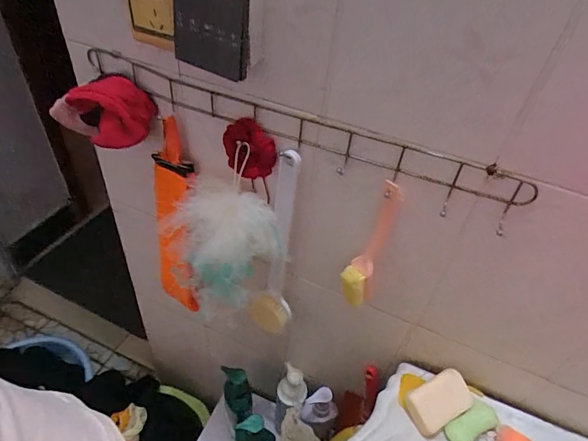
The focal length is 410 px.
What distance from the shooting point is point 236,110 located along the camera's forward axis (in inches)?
20.52

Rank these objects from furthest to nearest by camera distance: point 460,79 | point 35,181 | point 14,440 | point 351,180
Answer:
1. point 35,181
2. point 351,180
3. point 460,79
4. point 14,440

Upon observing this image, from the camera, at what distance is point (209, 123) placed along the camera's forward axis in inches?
21.71

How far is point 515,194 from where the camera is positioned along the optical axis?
1.423 feet

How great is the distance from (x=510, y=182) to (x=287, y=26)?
0.953 ft

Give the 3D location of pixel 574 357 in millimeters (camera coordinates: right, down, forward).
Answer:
(367, 179, 533)

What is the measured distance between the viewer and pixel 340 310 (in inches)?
26.78

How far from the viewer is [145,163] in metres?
0.631

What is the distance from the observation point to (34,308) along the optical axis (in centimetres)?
143.5

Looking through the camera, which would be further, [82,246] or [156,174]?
[82,246]

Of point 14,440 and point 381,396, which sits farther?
point 381,396

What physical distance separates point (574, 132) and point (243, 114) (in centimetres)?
36.1

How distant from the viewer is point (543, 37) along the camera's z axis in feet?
1.123

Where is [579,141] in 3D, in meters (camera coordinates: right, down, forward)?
(0.275, -0.076, 0.393)

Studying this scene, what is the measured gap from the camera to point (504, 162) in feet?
1.393

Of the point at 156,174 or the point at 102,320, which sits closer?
the point at 156,174

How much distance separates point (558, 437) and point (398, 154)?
503mm

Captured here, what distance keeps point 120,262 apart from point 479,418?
1.191 m

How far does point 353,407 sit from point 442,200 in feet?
1.917

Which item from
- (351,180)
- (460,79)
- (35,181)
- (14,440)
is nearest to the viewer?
(14,440)

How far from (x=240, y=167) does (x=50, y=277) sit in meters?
1.224

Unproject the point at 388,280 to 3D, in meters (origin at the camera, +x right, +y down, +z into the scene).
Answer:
(0.140, 0.089, 0.606)

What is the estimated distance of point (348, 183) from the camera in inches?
20.00
